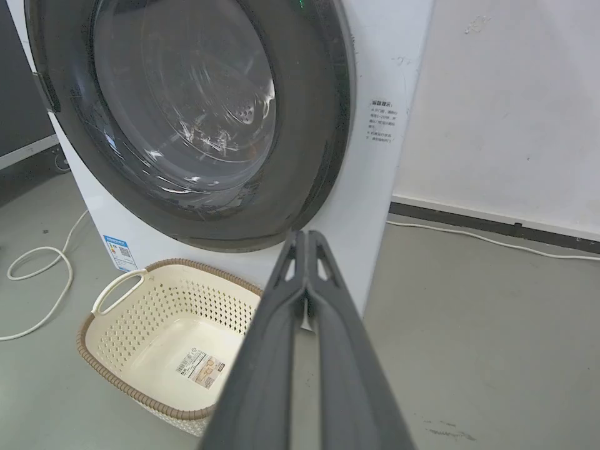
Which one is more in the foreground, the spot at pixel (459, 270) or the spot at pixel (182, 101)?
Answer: spot at pixel (182, 101)
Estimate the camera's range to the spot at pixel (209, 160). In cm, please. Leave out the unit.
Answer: 51.6
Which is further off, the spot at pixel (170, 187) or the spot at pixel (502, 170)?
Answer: spot at pixel (502, 170)
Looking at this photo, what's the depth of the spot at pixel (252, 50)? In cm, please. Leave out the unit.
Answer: 38.3
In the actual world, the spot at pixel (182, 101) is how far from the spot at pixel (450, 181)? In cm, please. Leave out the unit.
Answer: 77.5
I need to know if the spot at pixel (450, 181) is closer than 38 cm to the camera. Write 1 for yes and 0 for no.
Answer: 0
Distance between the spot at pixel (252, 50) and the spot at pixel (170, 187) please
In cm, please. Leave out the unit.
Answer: 26.0
